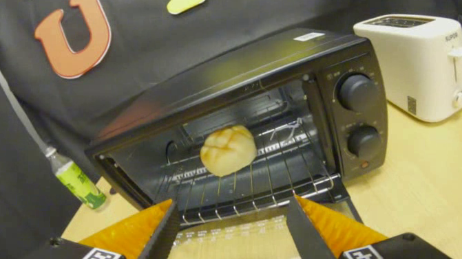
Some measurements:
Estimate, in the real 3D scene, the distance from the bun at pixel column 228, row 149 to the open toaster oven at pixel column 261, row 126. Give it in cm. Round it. 17 cm
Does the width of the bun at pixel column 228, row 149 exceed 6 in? no
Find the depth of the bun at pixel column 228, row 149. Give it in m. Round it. 0.25 m
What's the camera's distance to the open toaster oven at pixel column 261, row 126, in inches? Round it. 16 in
